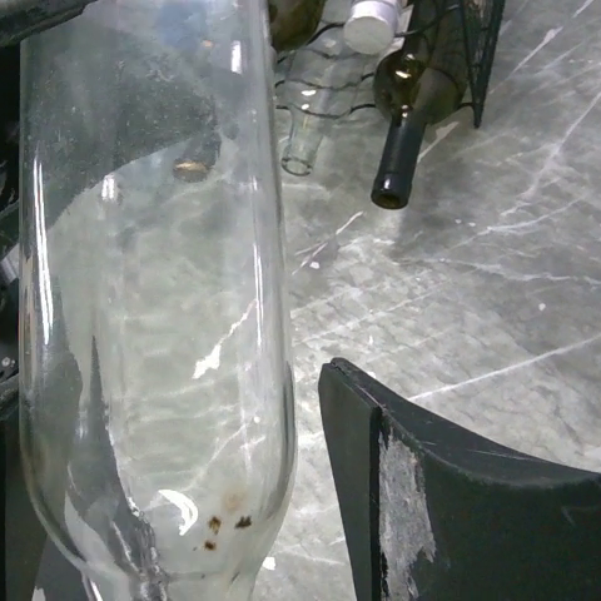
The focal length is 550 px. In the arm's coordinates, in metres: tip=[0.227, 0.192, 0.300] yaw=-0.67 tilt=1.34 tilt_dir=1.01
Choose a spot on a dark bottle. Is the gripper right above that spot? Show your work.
Dark bottle: pixel (422, 74)
Spot straight below the gripper: (199, 366)
Gap right in the picture ≈ 0.079 m
Gap up in the picture ≈ 0.293 m
Picture right, in the arm's axes = (cos(yaw), sin(yaw)) = (cos(-0.67), sin(-0.67)) = (0.784, -0.621)
Picture up, in the arm's axes = (-sin(yaw), cos(yaw)) = (0.621, 0.784)
Move = gap right × picture right + gap up × picture up = 0.079 × (0.784, -0.621) + 0.293 × (0.621, 0.784) = (0.244, 0.181) m
Goal = tip + move = (0.227, 0.192) + (0.244, 0.181) = (0.471, 0.373) m
Length of the move = √(0.244² + 0.181²) = 0.304 m
Lined up (within 0.02 m)? 0.304 ≥ 0.02, so no
